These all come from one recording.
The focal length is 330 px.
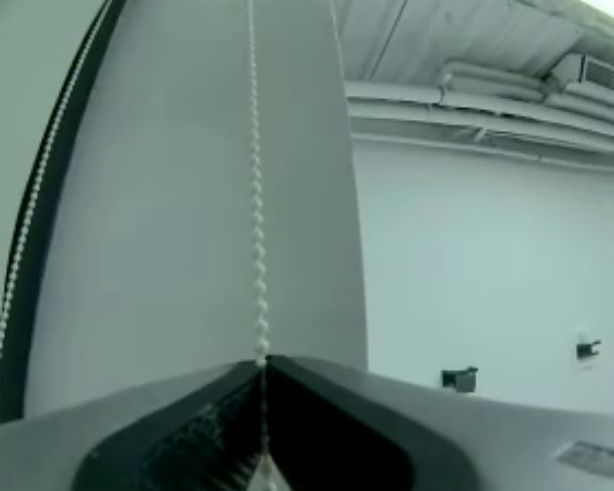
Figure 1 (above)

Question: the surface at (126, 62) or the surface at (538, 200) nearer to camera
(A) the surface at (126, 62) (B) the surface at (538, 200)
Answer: A

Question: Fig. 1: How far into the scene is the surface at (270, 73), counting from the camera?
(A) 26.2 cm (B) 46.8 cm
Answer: A

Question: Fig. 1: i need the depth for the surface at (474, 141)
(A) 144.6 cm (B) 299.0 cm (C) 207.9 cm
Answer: C

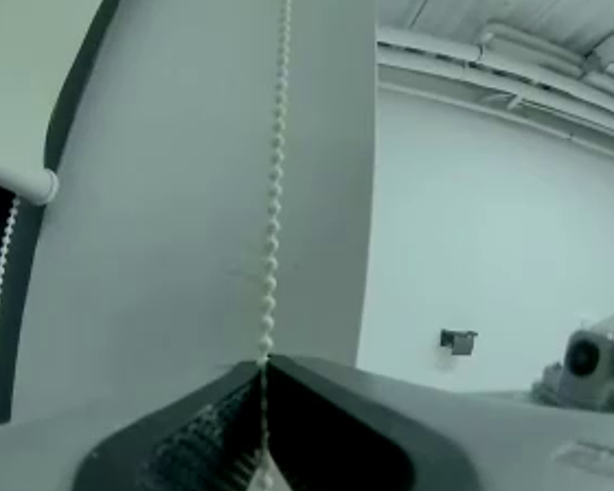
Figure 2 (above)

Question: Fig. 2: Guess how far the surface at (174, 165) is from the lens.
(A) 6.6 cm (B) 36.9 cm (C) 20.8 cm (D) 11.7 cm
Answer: C

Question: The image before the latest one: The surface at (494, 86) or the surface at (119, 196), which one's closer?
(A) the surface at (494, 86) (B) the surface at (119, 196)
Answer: B

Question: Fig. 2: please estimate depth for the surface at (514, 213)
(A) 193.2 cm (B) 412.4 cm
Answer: A

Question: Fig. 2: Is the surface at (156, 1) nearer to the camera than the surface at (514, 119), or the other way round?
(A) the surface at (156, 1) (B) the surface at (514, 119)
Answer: A

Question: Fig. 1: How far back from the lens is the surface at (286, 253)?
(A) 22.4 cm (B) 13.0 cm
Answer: A

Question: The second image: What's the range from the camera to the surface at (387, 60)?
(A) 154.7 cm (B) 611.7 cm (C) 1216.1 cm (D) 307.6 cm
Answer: A

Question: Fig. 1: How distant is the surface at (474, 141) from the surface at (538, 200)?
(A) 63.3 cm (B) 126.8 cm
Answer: A

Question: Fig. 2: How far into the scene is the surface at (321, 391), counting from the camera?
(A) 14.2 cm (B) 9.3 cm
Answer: B

